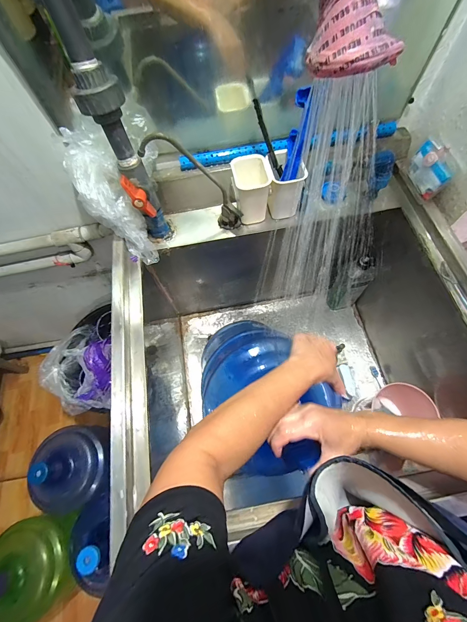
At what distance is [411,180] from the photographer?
60.0 centimetres

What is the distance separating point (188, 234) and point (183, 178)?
124 mm

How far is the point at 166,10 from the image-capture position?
2.631 ft

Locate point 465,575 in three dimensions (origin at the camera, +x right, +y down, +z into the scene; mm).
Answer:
(161, 184, 188)

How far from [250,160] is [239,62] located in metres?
0.53

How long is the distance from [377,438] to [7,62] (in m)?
0.78

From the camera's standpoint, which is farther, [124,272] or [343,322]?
[343,322]

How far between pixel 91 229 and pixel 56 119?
27.2 cm

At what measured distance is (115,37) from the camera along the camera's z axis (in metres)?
0.46

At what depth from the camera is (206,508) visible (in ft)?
0.79

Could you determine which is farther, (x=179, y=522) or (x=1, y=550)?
(x=1, y=550)

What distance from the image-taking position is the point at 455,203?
56.3 centimetres

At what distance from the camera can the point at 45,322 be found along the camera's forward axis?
1.18 metres

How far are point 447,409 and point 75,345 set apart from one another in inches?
44.73

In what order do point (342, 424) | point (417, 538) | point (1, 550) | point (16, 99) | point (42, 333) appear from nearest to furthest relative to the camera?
point (417, 538)
point (342, 424)
point (16, 99)
point (1, 550)
point (42, 333)

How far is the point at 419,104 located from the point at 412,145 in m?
0.08

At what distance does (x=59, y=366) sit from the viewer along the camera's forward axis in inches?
33.02

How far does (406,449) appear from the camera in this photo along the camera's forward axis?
0.35 meters

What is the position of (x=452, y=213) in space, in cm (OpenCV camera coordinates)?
(46.3, -20.5, 57.4)

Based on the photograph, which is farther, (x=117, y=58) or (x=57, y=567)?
(x=57, y=567)

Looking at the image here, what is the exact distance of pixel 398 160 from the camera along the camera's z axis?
0.63 metres

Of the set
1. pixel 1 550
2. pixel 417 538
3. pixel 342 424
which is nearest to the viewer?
pixel 417 538

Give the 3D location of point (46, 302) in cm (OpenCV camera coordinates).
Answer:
(-74.9, -3.5, 108.5)
